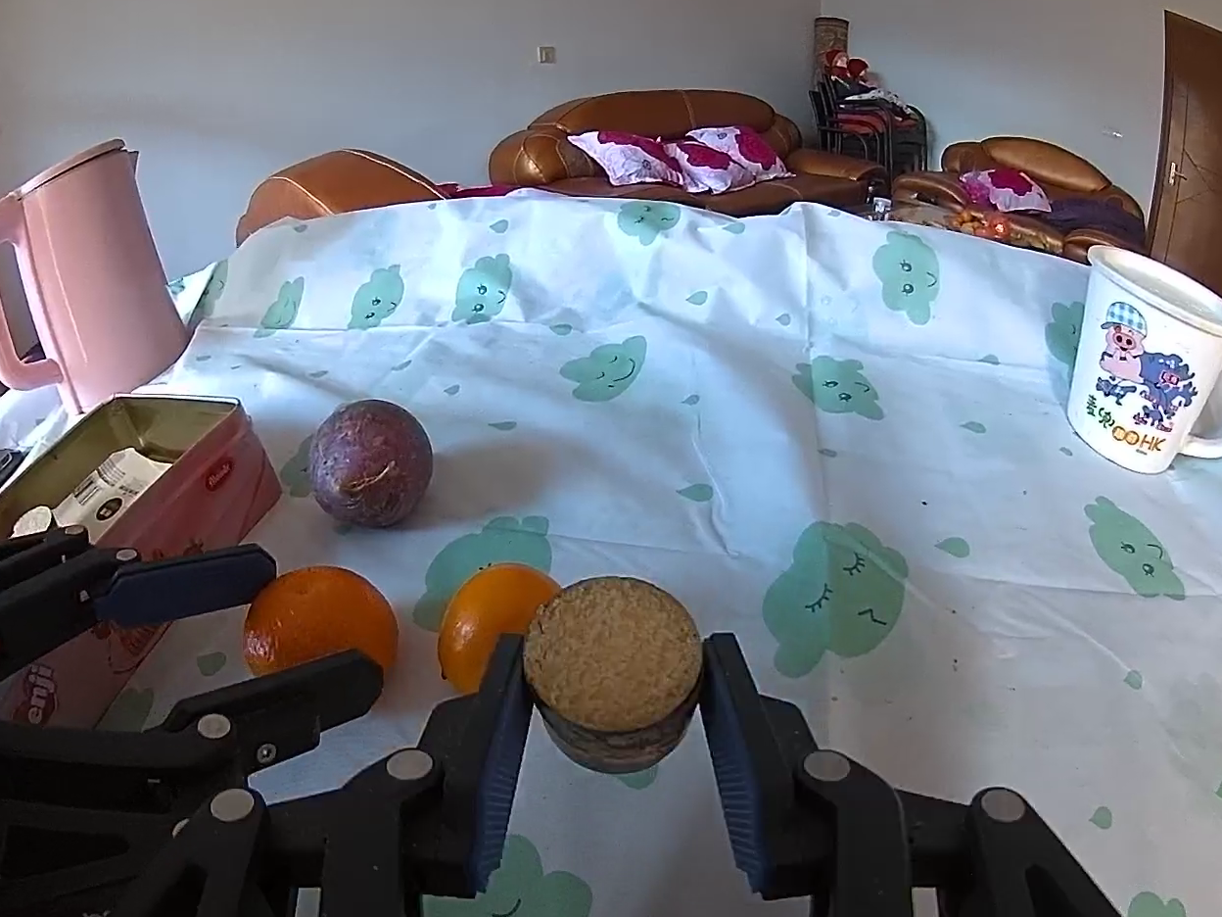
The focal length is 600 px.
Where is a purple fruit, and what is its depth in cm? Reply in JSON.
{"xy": [372, 459], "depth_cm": 20.3}
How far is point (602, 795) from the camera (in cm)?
14.1
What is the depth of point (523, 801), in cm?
14.0
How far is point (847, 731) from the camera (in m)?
0.142
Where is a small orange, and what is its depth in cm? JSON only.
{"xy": [497, 601], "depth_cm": 15.8}
